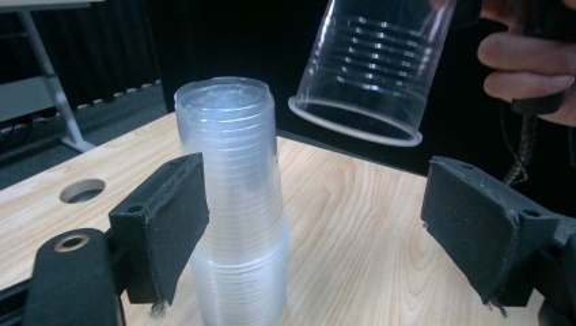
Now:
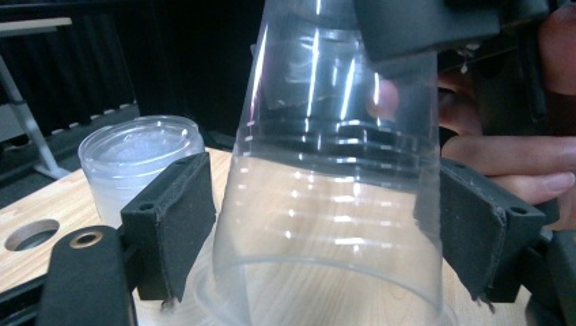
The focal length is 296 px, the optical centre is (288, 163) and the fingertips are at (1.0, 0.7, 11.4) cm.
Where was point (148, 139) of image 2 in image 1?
[229, 94]
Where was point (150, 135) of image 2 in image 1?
[229, 91]
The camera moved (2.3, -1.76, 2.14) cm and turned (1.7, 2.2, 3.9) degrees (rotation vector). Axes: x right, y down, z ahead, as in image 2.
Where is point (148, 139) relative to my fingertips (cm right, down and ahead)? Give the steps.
Same point in image 1: (229, 94)
Lens distortion: small
With the camera's turn undone = (229, 94) rotated by (-1.7, -2.2, -3.9) degrees = (213, 107)
Parallax in x = 213 - 148 = 65 px
Pixels from centre = 213 - 288 = -75 px
Depth = (focal length * move right - pixels from centre * move ahead) / parallax = (296 * 2.3 - (-75) * 2.14) / 65 = (680.8 - (-160.5)) / 65 = 841.3 / 65 = 12.9 cm
Right of the camera = (x - centre x) * depth / focal length = (148 - 288) * 12.9 / 296 = -6.1 cm
Down from the camera = (y - centre y) * depth / focal length = (139 - 163) * 12.9 / 296 = -1.0 cm
Offset = (right, down, depth) - fingertips = (-6.1, -1.0, 12.9) - (1.0, 0.7, 11.4) = (-7.1, -1.7, 1.5) cm
Between the fingers? no
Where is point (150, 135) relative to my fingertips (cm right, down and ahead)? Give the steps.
Same point in image 1: (229, 91)
Lens distortion: small
With the camera's turn undone = (229, 91) rotated by (-1.7, -2.2, -3.9) degrees = (213, 104)
Parallax in x = 213 - 150 = 63 px
Pixels from centre = 213 - 288 = -75 px
Depth = (focal length * move right - pixels from centre * move ahead) / parallax = (296 * 2.3 - (-75) * 2.14) / 63 = (680.8 - (-160.5)) / 63 = 841.3 / 63 = 13.4 cm
Right of the camera = (x - centre x) * depth / focal length = (150 - 288) * 13.4 / 296 = -6.2 cm
Down from the camera = (y - centre y) * depth / focal length = (135 - 163) * 13.4 / 296 = -1.3 cm
Offset = (right, down, depth) - fingertips = (-6.2, -1.3, 13.4) - (1.0, 0.7, 11.4) = (-7.2, -2.0, 2.0) cm
Between the fingers? no
